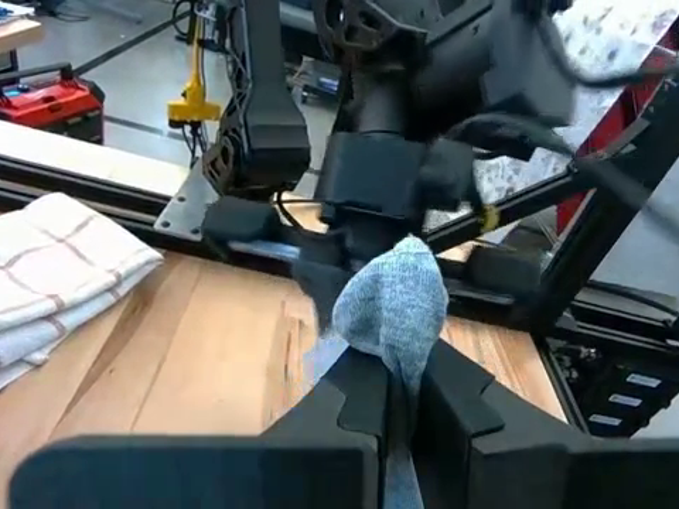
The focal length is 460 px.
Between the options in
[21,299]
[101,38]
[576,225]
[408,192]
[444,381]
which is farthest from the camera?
[101,38]

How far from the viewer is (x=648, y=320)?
0.60 metres

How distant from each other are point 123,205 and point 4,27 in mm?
640

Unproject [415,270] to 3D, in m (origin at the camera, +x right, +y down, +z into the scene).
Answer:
(0.014, 0.003, 0.087)

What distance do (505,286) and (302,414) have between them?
0.20 meters

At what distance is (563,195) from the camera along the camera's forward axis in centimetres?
45.7

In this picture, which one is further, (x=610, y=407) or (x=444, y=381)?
(x=610, y=407)

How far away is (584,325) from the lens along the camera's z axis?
21.84 inches

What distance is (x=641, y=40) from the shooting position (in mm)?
1834

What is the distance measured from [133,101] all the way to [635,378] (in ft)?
9.96

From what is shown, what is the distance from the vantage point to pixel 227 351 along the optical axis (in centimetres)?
40.5

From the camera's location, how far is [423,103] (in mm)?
263

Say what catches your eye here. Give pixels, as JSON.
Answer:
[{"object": "grey T-shirt", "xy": [389, 300]}]

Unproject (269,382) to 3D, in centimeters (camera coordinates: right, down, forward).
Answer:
(-5.9, 10.9, 39.0)

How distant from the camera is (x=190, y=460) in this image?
35 mm

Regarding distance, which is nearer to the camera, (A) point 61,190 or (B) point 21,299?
(B) point 21,299

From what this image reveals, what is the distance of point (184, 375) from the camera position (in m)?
0.37

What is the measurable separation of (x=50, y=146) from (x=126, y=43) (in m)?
3.68
